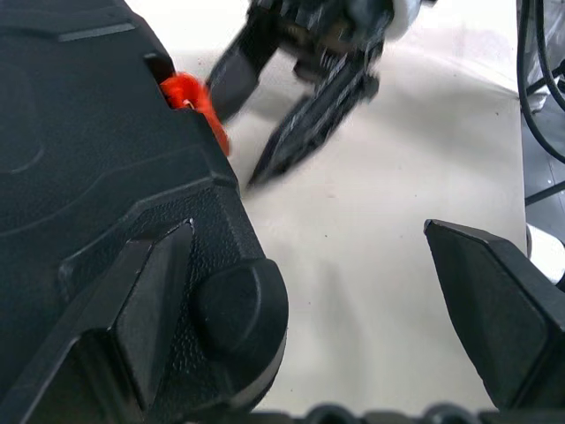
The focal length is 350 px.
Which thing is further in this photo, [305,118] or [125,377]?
[305,118]

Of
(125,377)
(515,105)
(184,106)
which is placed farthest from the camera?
(515,105)

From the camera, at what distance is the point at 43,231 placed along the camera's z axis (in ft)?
0.336

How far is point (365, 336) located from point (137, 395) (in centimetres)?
10.3

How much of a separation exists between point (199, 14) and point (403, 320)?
0.252 meters

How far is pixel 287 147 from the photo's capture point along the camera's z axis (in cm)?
15.9

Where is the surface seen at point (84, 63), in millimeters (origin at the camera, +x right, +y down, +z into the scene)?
(-82, -62, 143)

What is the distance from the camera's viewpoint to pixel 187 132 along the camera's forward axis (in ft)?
0.430

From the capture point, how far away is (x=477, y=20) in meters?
0.327

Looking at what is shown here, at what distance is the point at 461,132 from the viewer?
0.231 metres

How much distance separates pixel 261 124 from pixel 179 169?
9.7 cm

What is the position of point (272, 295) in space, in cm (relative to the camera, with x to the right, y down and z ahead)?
(-0.3, 2.3, 9.8)

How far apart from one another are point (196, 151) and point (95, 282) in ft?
0.229

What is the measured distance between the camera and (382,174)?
0.198 m

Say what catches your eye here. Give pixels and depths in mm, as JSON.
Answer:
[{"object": "case", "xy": [98, 169], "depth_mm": 116}]

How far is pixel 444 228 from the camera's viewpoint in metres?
0.092

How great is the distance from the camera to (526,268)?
0.229 ft

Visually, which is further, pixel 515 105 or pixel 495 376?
pixel 515 105
